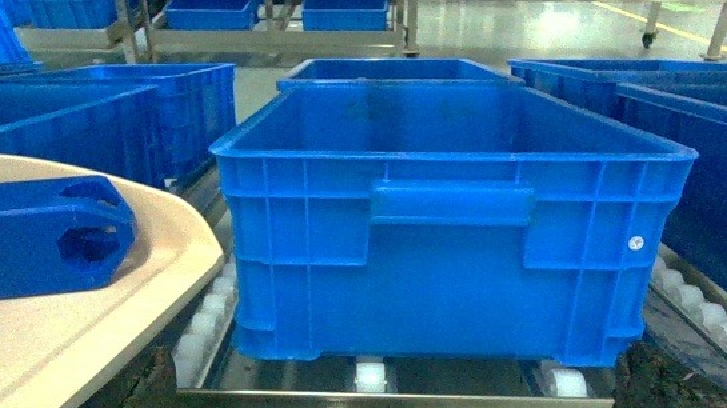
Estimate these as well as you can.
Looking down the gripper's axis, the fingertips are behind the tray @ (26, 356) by 3.5 in.
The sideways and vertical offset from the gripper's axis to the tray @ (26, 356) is 5.5 in left and 3.1 in down.
